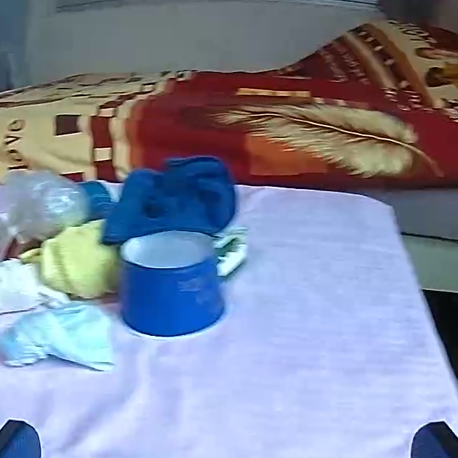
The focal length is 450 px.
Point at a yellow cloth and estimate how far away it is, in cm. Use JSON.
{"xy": [75, 262], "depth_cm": 32.6}
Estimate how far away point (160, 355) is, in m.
0.289
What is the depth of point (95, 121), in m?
0.644
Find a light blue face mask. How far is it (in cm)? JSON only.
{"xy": [72, 331], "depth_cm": 27.2}
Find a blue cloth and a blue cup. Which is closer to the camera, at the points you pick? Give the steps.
Blue cloth: at (193, 193), depth ≈ 36.7 cm
Blue cup: at (169, 278), depth ≈ 28.9 cm
Depths: 28.9 < 36.7
Closer: blue cup
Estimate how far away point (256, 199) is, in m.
0.553
